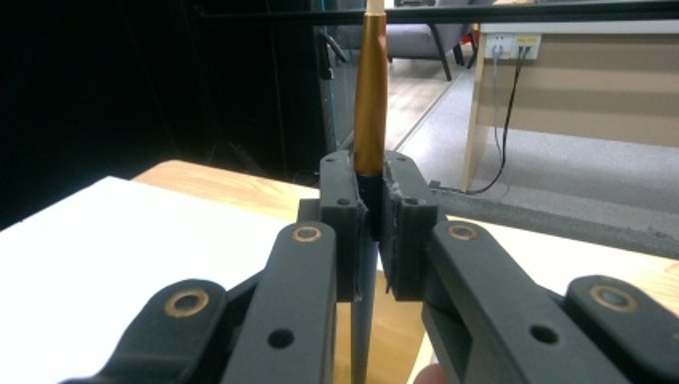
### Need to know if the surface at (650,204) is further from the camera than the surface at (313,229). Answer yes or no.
Yes

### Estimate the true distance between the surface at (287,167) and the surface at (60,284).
116.7cm

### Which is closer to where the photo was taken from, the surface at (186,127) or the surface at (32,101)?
The surface at (32,101)

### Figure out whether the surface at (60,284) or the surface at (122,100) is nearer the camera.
The surface at (60,284)

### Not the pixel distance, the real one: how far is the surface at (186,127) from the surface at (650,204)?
192.0cm

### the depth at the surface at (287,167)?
150.1cm

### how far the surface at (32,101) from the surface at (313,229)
122.2cm

